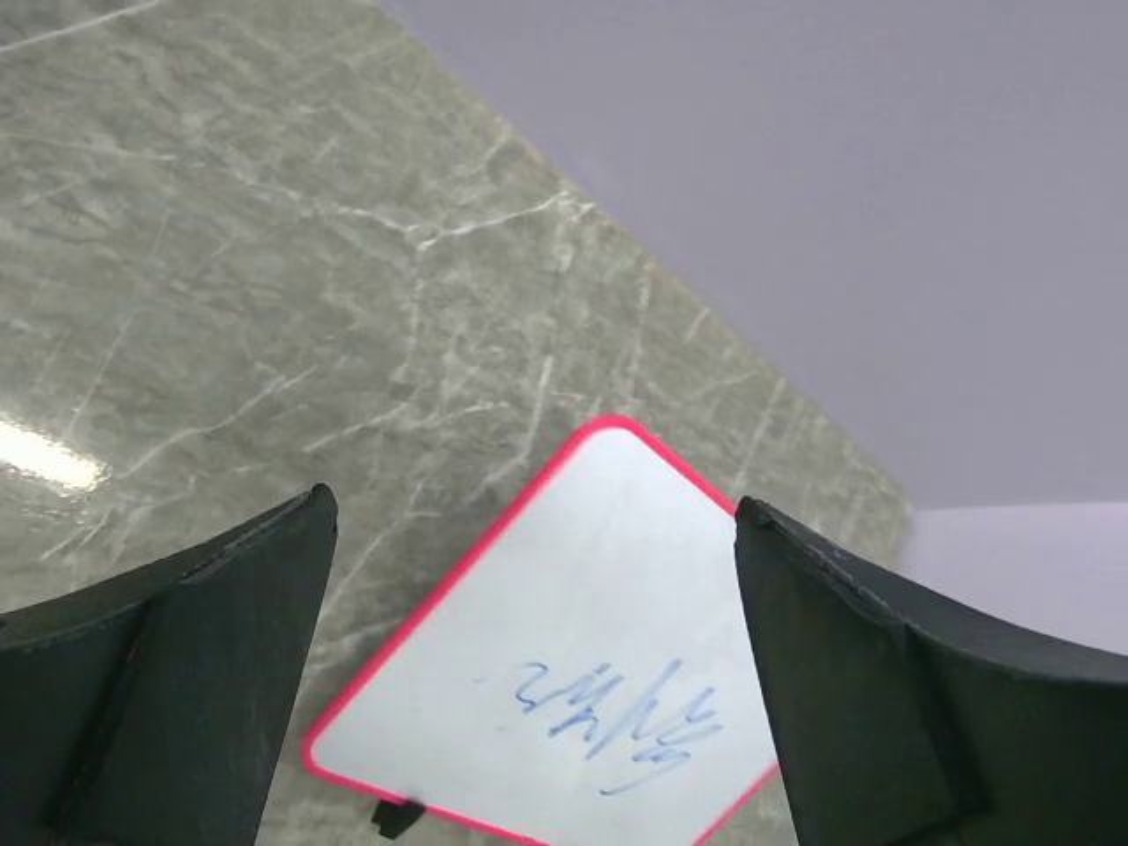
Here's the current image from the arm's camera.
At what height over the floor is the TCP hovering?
332mm

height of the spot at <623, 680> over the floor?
111mm

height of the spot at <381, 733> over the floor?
53mm

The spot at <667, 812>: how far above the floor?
61mm

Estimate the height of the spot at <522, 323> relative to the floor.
0mm

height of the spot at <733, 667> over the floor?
138mm

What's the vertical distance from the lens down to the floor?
452mm

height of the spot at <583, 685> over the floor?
103mm

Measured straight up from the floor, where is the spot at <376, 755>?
43mm

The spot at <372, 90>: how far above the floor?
0mm

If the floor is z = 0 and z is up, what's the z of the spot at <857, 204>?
196mm

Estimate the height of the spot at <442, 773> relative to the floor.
45mm

